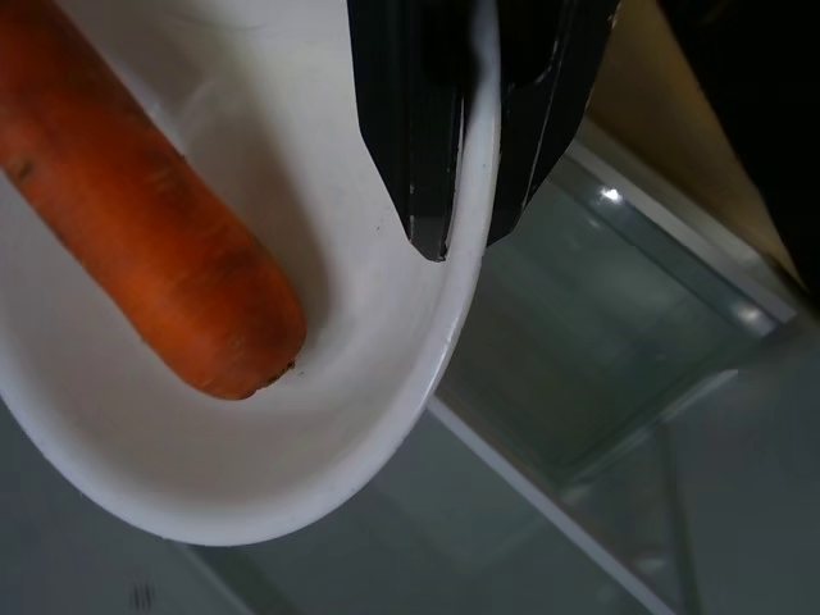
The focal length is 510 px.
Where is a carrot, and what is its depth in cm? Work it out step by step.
Location: (142, 245)
Edge pixels: (67, 249), (180, 155)
Apparent size = √((180 - 67)² + (249 - 155)²) = 147 px
Actual size ≈ 3.8 cm
Distance = focal length · actual size / apparent size = 510 · 3.8 / 147 = 13.2 cm
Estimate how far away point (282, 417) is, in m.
0.13
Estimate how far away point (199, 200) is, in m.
0.13
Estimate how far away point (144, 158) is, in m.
0.13
